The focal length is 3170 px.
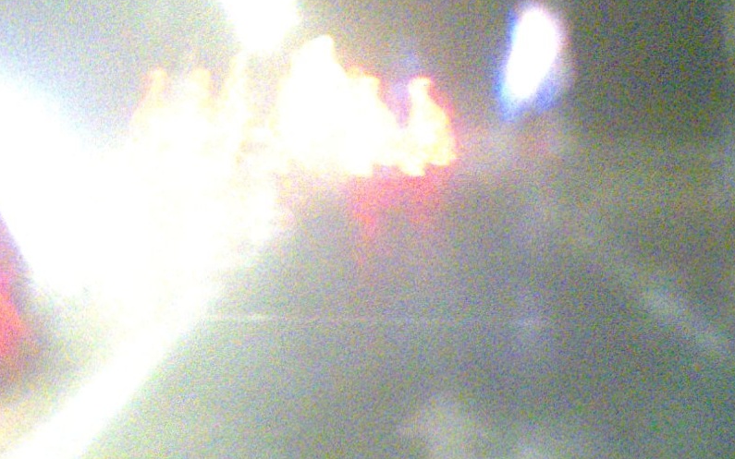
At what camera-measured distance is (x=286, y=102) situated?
79.7 metres

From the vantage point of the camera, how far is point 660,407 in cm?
1481

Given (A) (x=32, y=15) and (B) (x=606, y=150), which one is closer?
(A) (x=32, y=15)

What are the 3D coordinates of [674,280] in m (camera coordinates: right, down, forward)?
(2.36, 0.39, 24.34)

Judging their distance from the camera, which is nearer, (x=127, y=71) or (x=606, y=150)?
(x=127, y=71)

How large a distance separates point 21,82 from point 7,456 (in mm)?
4203

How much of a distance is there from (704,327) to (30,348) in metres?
5.20

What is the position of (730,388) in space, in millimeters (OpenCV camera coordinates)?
(1774, 772, 15454)

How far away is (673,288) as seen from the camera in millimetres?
24146

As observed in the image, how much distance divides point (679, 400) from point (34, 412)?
319 centimetres

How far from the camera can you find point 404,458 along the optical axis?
41.4 feet

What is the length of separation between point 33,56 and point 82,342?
9242 mm

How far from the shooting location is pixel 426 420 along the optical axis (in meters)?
14.0

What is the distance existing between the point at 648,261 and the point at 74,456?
622 inches

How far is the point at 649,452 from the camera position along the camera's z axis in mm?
12778

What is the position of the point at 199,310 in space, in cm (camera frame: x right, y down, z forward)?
(-109, 52, 2059)

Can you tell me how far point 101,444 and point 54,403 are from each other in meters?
1.55

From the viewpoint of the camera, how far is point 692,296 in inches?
907

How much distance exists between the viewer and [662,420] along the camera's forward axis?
14367mm

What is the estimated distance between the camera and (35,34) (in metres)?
8.68
